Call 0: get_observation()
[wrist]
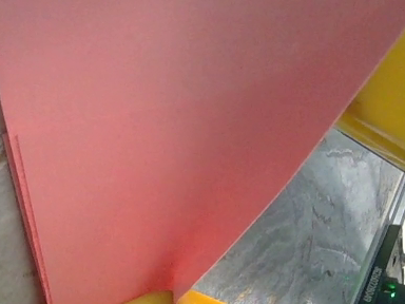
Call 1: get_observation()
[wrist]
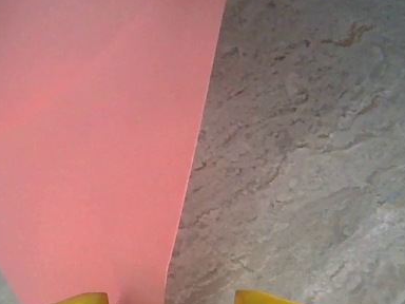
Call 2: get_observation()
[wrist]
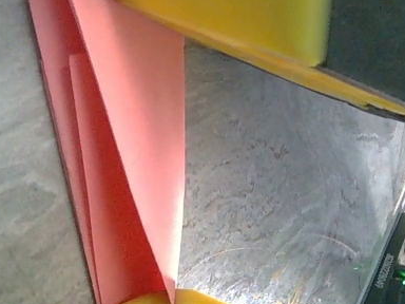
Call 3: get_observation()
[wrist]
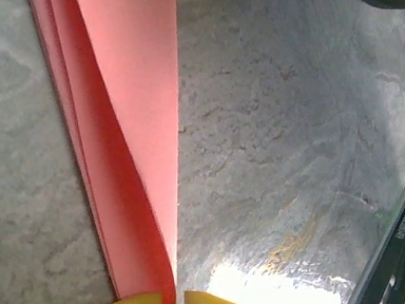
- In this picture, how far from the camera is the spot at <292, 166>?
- 0.157 m.
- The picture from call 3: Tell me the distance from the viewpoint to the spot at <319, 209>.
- 0.186 m.
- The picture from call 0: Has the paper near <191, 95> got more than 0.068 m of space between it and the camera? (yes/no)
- Yes.
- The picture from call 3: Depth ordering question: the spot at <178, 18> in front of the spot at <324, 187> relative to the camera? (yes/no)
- Yes.
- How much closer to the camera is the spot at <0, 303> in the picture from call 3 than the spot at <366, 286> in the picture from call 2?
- 0.239 m.
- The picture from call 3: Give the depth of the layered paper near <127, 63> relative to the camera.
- 0.083 m.
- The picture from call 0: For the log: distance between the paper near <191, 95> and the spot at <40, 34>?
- 0.042 m.
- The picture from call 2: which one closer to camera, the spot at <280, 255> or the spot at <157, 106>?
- The spot at <157, 106>.
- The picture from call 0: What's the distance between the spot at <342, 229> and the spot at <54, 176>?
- 0.231 m.
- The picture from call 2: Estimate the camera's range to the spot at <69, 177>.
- 0.073 m.
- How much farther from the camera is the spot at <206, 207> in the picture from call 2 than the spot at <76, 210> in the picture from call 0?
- 0.023 m.
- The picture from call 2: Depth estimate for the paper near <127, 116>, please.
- 0.082 m.
